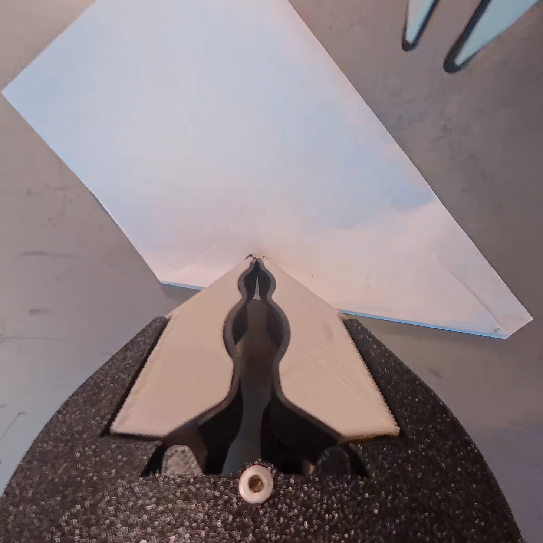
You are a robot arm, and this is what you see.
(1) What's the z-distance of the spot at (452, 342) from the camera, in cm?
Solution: 15.1
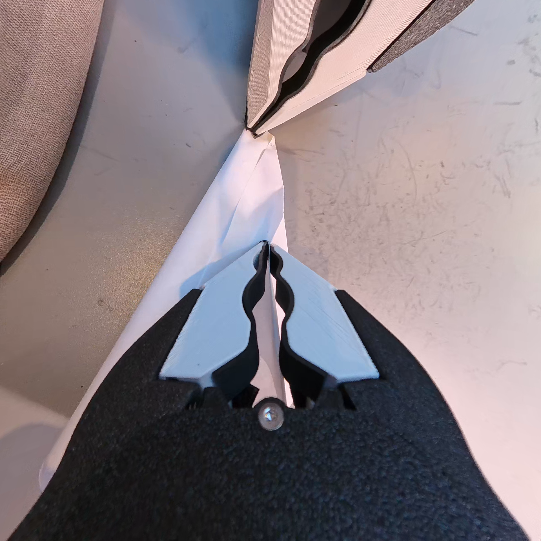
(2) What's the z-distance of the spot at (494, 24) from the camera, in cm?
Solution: 17.3
